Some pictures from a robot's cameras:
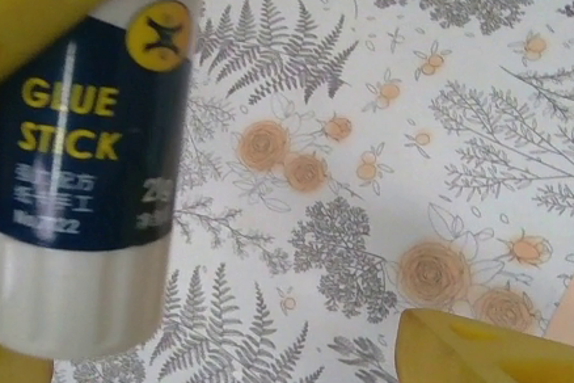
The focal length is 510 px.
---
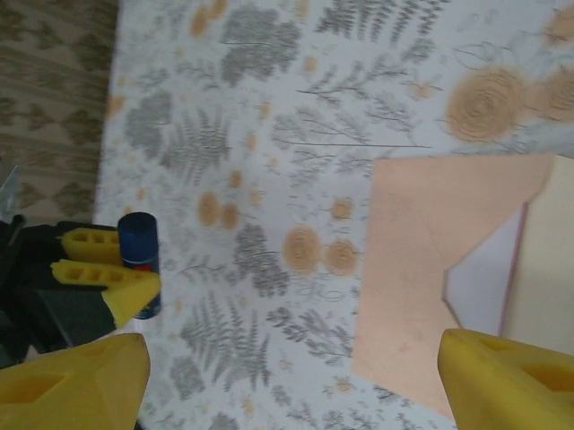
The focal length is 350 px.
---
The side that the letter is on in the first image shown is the left.
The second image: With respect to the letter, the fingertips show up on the left side of the frame.
